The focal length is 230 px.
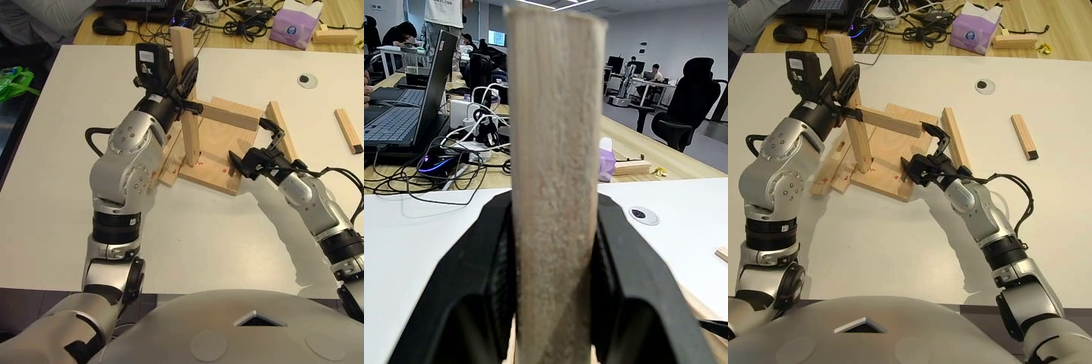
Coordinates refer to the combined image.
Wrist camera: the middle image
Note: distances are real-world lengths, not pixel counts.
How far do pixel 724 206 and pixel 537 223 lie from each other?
2.065 feet

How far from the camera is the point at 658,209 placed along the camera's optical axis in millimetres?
476

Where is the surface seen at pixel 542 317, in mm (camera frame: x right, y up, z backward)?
(-1, -39, -64)

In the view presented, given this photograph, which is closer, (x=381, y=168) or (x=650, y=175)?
(x=381, y=168)

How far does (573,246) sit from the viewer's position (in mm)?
62

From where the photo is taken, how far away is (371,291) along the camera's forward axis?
244 millimetres

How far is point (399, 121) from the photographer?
1.984ft

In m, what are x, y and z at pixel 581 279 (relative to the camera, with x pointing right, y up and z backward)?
(0.010, -0.027, -0.063)

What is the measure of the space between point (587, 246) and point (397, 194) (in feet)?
1.387

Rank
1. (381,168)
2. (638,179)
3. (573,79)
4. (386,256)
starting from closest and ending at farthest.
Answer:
1. (573,79)
2. (386,256)
3. (381,168)
4. (638,179)

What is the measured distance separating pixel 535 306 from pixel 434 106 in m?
0.615

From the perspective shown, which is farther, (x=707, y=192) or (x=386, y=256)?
(x=707, y=192)

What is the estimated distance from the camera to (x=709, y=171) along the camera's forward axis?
74.2 centimetres

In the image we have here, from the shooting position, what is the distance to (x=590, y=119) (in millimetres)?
60

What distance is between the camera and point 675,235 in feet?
1.327

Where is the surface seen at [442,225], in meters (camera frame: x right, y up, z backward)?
(-0.155, -0.065, -0.348)

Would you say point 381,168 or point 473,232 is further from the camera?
point 381,168

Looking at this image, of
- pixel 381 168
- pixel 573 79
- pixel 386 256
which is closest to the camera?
pixel 573 79

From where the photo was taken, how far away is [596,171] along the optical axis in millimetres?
62

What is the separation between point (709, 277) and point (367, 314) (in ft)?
1.390

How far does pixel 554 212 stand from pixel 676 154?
0.949 metres

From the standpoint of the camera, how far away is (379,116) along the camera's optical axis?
612 mm

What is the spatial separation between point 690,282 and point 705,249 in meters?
0.097
